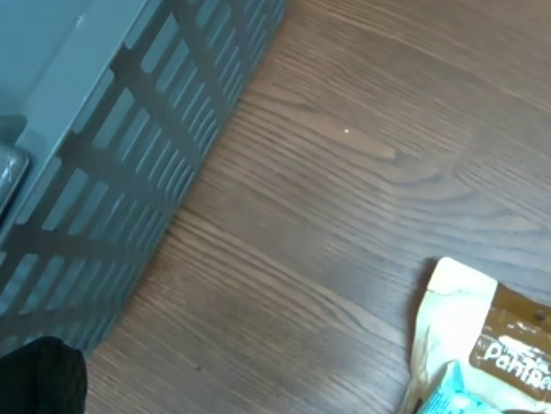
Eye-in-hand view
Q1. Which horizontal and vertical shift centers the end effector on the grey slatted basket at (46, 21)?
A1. left: 22.9 cm, up: 0.4 cm

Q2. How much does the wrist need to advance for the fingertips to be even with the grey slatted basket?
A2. ~36.3 cm

